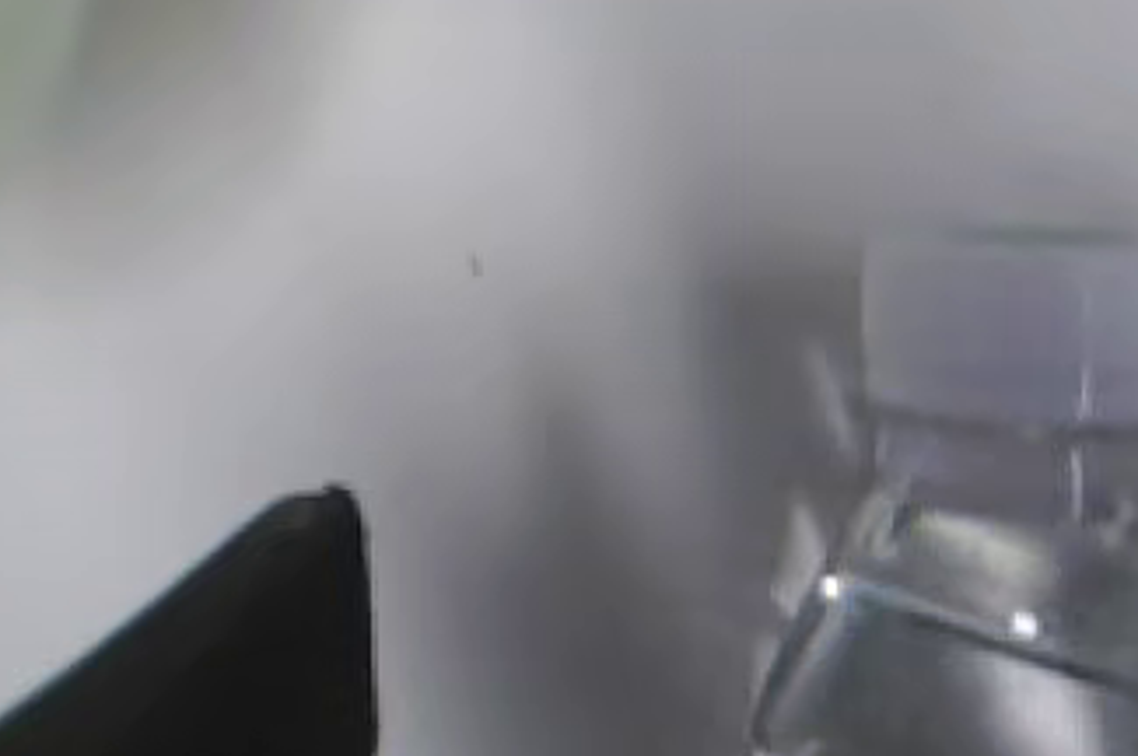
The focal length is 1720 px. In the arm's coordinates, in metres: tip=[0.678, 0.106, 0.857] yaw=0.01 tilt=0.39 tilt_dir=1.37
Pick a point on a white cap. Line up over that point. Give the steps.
White cap: at (1017, 327)
Going straight down, the gripper lands at: (737, 465)
Gap right in the picture ≈ 0.033 m
Gap up in the picture ≈ 0.016 m
Picture right, in the arm's axes = (cos(yaw), sin(yaw)) = (cos(0.01), sin(0.01)) = (1.000, 0.010)
Picture up, in the arm's axes = (-sin(yaw), cos(yaw)) = (-0.010, 1.000)
Move = gap right · picture right + gap up · picture up = 0.033 · (1.000, 0.010) + 0.016 · (-0.010, 1.000) = (0.033, 0.016) m
New position = tip + move = (0.678, 0.106) + (0.033, 0.016) = (0.711, 0.122) m
Distance to move = √(0.033² + 0.016²) = 0.037 m
Lined up before the move (within 0.02 m)? 0.037 ≥ 0.02, so no
